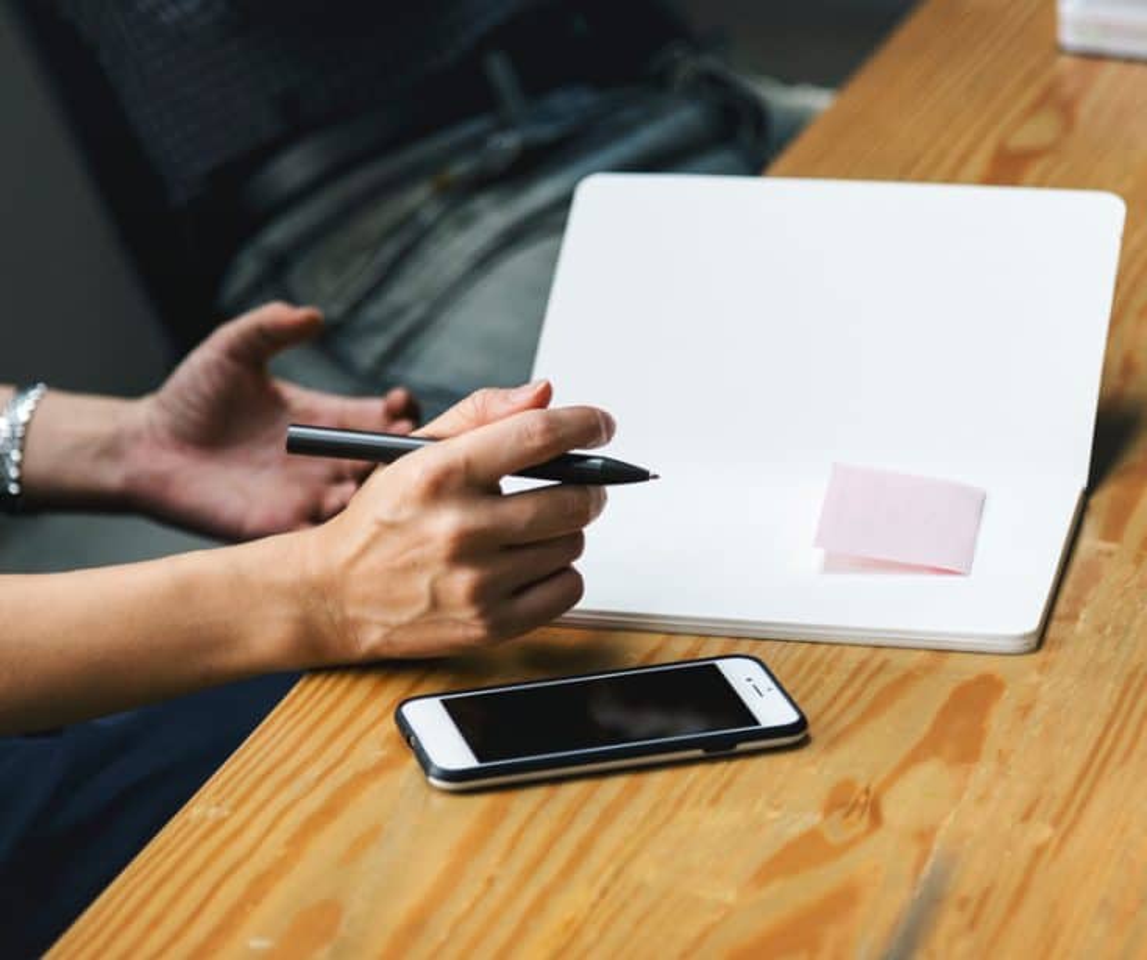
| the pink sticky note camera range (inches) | 40.2 |
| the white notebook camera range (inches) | 42.0 |
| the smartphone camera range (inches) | 37.8 |
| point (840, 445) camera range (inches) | 41.4 |
